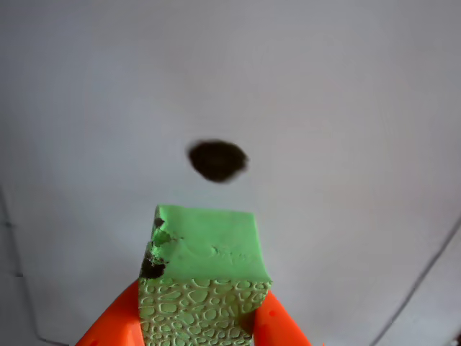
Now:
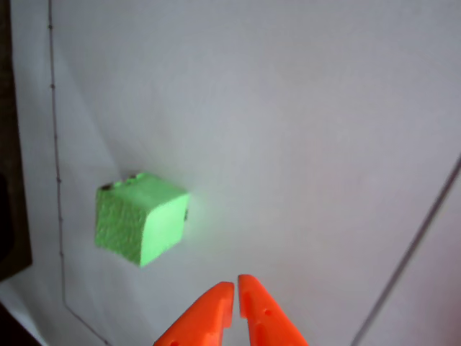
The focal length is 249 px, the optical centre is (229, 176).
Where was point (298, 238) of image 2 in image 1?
[419, 134]
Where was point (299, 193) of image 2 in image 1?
[427, 74]
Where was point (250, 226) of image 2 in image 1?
[349, 141]
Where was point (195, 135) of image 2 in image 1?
[262, 24]
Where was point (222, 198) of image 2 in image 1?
[306, 114]
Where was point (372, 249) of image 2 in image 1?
out of view
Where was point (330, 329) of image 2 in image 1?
[439, 229]
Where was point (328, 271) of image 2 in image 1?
[450, 163]
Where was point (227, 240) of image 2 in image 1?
[310, 171]
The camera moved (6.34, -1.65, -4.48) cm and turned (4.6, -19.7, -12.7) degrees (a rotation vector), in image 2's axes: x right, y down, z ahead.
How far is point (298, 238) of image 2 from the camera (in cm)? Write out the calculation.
In image 1: (419, 134)
Lens distortion: small
Corrected for the turn = (419, 134) rotated by (-4.6, 19.7, 12.7) degrees = (616, 214)
Disparity in x = 616 - 298 = 318 px
Pixels from centre = 616 - 229 = 387 px
Depth = (focal length * move right - pixels from centre * move ahead) / disparity = (249 * 6.34 - 387 * (-4.48)) / 318 = (1578.66 - (-1733.76)) / 318 = 3312.42 / 318 = 10.4 cm
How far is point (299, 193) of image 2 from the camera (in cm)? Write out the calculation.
In image 1: (427, 74)
Lens distortion: small
Corrected for the turn = (427, 74) rotated by (-4.6, 19.7, 12.7) degrees = (648, 131)
Disparity in x = 648 - 299 = 349 px
Pixels from centre = 648 - 229 = 419 px
Depth = (focal length * move right - pixels from centre * move ahead) / disparity = (249 * 6.34 - 419 * (-4.48)) / 349 = (1578.66 - (-1877.12)) / 349 = 3455.78 / 349 = 9.9 cm
